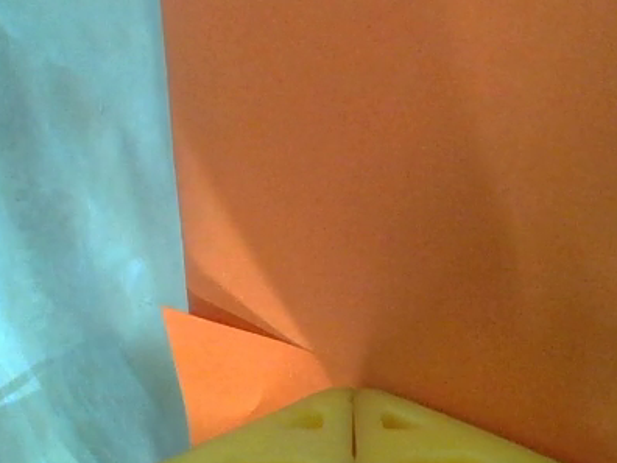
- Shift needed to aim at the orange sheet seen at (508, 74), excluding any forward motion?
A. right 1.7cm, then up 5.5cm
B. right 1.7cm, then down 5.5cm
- A
